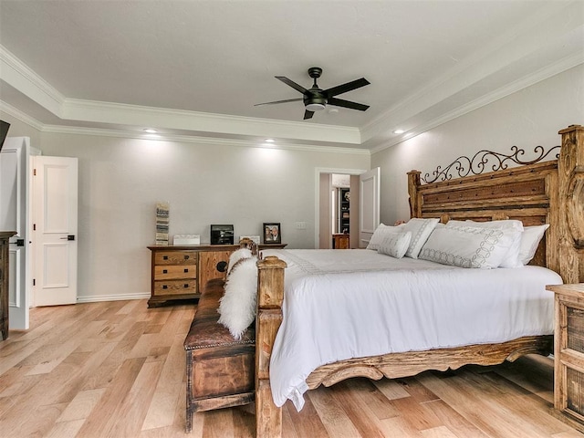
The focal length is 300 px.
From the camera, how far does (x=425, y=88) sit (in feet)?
10.9

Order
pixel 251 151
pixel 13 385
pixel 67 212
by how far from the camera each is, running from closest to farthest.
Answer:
1. pixel 13 385
2. pixel 67 212
3. pixel 251 151

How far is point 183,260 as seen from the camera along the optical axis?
4.06 m

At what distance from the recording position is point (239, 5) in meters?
2.09

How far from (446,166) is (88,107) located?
4.54 meters

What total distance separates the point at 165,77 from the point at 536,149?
141 inches

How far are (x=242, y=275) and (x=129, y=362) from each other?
1379 mm

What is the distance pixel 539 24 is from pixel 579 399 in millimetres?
2490

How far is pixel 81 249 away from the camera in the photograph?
4.16 meters

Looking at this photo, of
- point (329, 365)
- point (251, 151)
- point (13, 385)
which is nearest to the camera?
point (329, 365)

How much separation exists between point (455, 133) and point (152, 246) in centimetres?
403

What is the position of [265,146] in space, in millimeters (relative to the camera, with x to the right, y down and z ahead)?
(-436, -1176, 4836)

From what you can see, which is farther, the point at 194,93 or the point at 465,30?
the point at 194,93

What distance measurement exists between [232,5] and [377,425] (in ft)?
9.28

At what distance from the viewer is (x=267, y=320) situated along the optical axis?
1565 millimetres

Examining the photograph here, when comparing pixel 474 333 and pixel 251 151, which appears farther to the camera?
pixel 251 151

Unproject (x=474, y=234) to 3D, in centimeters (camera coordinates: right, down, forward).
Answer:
(145, 12, 236)

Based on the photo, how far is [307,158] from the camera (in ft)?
16.5

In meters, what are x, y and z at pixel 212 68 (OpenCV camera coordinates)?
(-0.79, -1.49, 2.96)

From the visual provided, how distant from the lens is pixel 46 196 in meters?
3.89

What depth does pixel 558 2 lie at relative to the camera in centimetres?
202

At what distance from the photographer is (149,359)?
96.2 inches

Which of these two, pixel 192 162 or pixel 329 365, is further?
pixel 192 162
